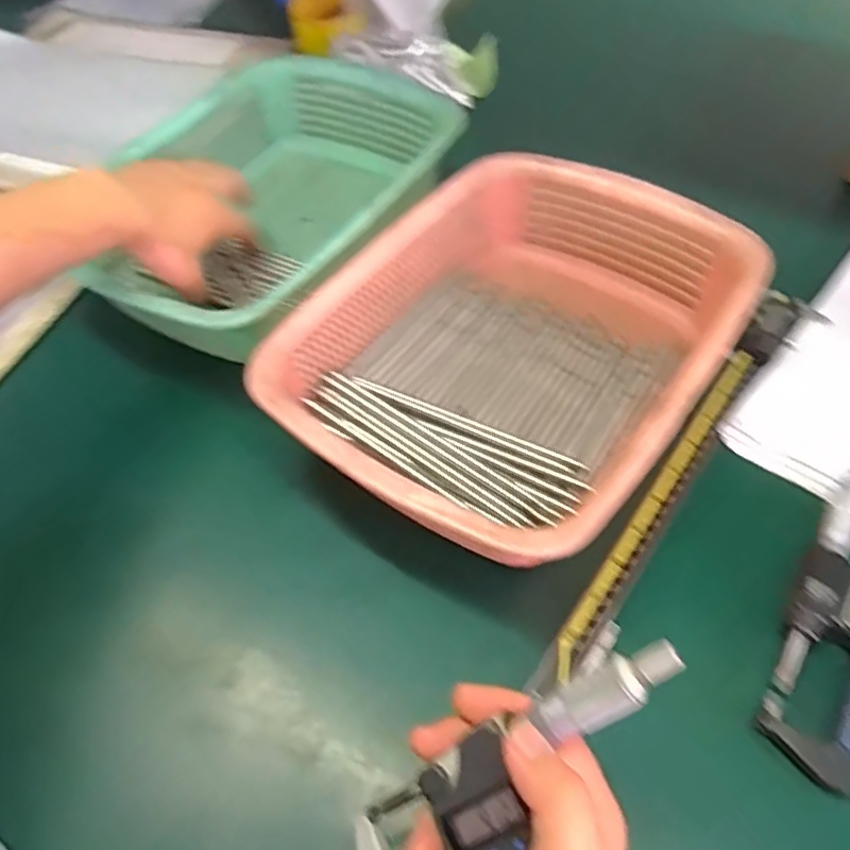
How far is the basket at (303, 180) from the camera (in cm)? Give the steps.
Edges: (126, 315), (391, 72)
True size ≈ 28.6 cm
Size in pixels = √((391 - 126)² + (315 - 72)²) = 360 px
Focal length ≈ 690 px
Distance from the camera = focal length · true size / size in pixels = 690 · 28.6 / 360 = 54.8 cm
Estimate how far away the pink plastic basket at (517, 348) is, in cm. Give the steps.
Edges: (644, 181), (417, 522)
True size ≈ 26.8 cm
Size in pixels = √((644 - 417)² + (522 - 181)²) = 410 px
Distance from the camera = focal length · true size / size in pixels = 690 · 26.8 / 410 = 45.1 cm
